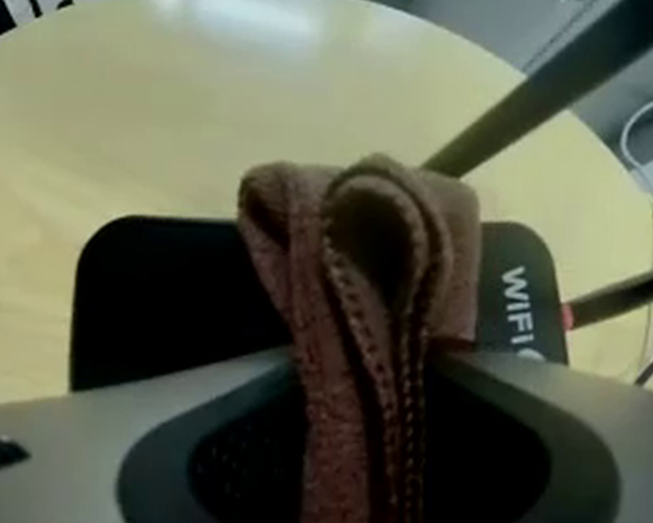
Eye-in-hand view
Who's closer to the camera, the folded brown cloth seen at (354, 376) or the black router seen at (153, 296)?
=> folded brown cloth
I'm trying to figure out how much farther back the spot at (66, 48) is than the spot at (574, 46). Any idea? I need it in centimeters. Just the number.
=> 10.0
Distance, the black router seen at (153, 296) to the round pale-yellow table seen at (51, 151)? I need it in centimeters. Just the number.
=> 10.8
